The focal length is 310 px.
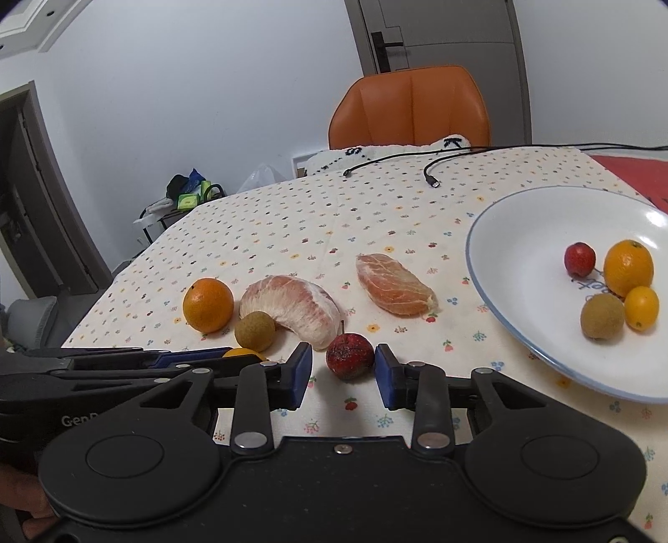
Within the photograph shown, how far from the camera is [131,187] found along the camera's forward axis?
187.1 cm

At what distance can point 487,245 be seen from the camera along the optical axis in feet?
0.601

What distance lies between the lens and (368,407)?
14.7 centimetres

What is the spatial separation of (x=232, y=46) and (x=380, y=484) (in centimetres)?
191.0

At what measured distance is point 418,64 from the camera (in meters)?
1.280

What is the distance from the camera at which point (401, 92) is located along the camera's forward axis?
77.9 centimetres

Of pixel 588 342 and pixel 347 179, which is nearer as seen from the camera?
pixel 588 342

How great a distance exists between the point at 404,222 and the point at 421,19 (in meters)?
1.520

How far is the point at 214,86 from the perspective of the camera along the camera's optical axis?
4.735 feet

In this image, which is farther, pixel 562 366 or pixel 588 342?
pixel 588 342

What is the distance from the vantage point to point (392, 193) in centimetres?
36.4

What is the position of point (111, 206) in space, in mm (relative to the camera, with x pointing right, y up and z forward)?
(-1892, 566, 1985)

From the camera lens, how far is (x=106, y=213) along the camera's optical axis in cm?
203.1

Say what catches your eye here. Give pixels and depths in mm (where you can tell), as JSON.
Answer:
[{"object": "brown longan-type fruit", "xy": [602, 315], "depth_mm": 120}, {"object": "small red fruit", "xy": [579, 259], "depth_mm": 160}, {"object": "small kumquat", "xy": [641, 308]}, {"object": "white plate", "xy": [518, 234], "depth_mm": 200}, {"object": "red hawthorn-like fruit", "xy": [350, 356], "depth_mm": 151}]

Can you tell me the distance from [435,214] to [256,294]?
18.1 centimetres

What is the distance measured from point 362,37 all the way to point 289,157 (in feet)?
2.605

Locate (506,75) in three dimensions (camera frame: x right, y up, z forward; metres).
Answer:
(0.854, 1.051, 1.223)

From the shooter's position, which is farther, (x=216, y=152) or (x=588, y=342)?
(x=216, y=152)
